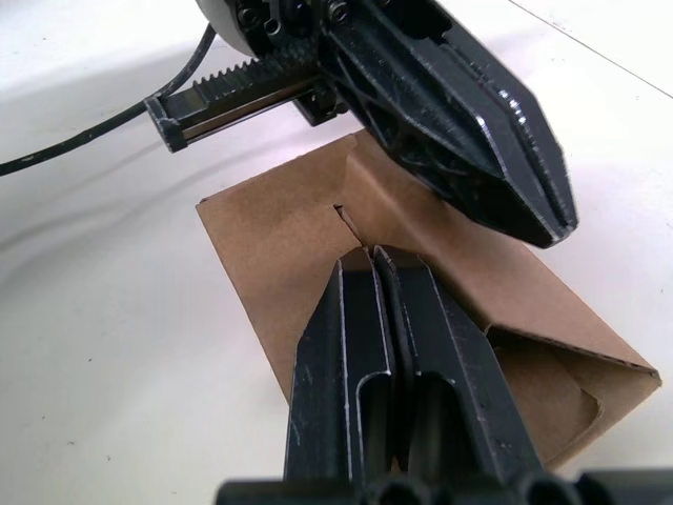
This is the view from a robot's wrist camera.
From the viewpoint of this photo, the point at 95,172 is 23.3cm away.
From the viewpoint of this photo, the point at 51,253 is 20.6cm away.
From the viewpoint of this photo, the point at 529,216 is 7.9cm away.
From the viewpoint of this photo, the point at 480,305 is 8.3cm away.
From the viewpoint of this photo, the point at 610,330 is 9.2cm away.
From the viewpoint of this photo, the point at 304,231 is 11.7cm away.
